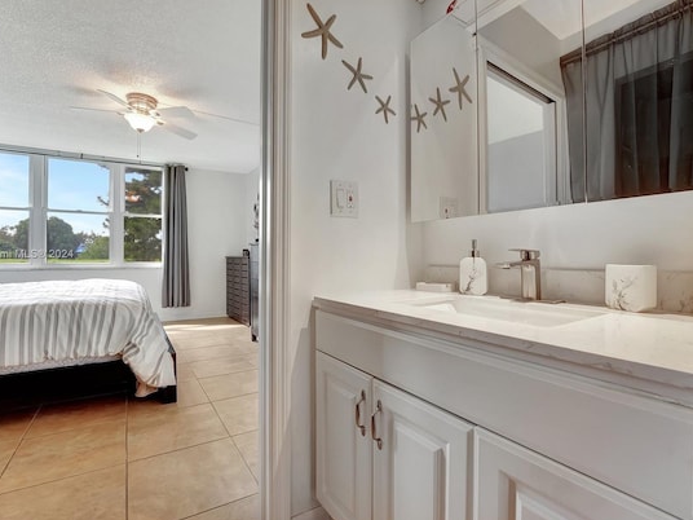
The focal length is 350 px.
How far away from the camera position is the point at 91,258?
4471 mm

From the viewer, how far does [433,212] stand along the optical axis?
4.94 ft

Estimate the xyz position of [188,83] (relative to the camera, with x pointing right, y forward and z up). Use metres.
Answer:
(-1.22, 2.60, 1.35)

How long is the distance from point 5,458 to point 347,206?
2056 mm

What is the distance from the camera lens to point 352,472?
1.07 m

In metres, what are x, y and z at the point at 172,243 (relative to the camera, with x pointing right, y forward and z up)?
(-2.47, 4.82, 0.23)

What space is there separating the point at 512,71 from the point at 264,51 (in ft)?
2.93

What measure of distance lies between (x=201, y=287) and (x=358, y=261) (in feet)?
14.7

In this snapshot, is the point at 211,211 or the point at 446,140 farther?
the point at 211,211

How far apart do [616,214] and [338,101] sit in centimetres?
97

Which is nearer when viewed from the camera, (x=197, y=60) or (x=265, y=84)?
(x=265, y=84)

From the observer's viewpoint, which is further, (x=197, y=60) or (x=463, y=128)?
(x=197, y=60)

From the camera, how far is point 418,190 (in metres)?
1.52

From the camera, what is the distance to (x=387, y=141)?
4.81ft

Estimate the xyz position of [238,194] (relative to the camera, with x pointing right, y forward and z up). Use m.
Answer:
(-1.74, 5.51, 1.04)

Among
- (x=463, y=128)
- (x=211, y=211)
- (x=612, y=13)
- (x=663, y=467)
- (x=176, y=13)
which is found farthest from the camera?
(x=211, y=211)

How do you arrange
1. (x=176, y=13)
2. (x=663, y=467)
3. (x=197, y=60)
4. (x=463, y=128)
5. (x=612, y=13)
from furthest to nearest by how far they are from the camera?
(x=197, y=60), (x=176, y=13), (x=463, y=128), (x=612, y=13), (x=663, y=467)

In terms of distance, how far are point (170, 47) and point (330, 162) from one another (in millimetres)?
1666

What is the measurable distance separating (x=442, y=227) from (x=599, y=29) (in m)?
0.79

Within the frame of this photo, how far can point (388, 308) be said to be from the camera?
0.97 meters

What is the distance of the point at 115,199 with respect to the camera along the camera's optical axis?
4621 millimetres

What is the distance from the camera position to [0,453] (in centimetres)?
166

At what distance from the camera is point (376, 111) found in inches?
56.3
